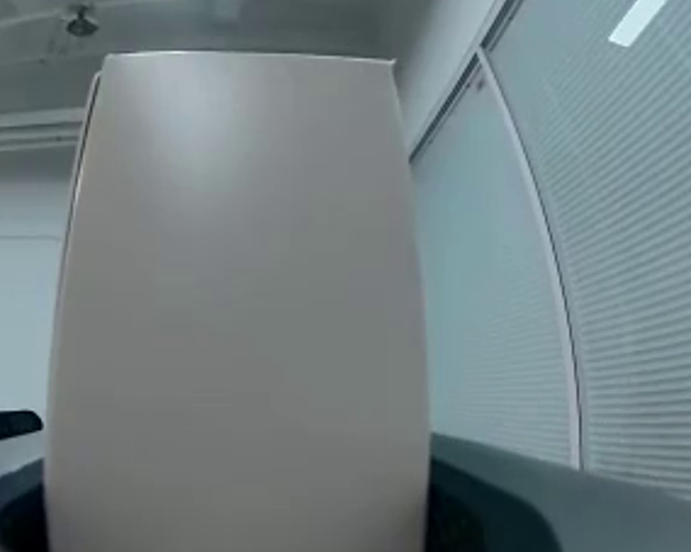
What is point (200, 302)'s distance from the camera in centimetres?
6.2

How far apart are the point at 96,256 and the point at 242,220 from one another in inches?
1.16

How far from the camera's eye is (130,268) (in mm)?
60

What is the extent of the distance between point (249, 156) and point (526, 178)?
4.015ft

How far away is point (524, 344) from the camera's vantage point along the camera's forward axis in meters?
1.155

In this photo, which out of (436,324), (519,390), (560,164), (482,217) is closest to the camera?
(560,164)

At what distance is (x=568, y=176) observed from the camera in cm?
97.1

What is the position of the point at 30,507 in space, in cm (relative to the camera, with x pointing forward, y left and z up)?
(5.1, 5.9, -5.1)

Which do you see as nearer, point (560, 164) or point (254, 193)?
point (254, 193)

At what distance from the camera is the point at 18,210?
1.902 meters

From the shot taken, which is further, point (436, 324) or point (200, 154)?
point (436, 324)

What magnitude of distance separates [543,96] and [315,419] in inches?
49.00

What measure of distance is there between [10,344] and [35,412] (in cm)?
48.0

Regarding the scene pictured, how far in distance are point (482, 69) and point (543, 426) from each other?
1.182 meters

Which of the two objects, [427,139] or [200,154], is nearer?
[200,154]

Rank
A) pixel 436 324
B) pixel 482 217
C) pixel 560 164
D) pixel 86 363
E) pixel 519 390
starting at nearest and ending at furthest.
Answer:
pixel 86 363 < pixel 560 164 < pixel 519 390 < pixel 482 217 < pixel 436 324

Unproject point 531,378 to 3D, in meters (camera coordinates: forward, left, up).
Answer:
(1.116, -0.567, -0.308)

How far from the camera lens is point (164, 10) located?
192.2 cm

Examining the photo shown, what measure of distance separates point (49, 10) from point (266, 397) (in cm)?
220.5

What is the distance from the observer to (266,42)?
2.085m

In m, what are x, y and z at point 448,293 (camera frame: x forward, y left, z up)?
(1.621, -0.440, -0.075)

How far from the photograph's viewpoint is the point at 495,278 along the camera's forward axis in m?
1.310

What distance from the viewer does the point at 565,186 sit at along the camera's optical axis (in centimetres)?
98.1
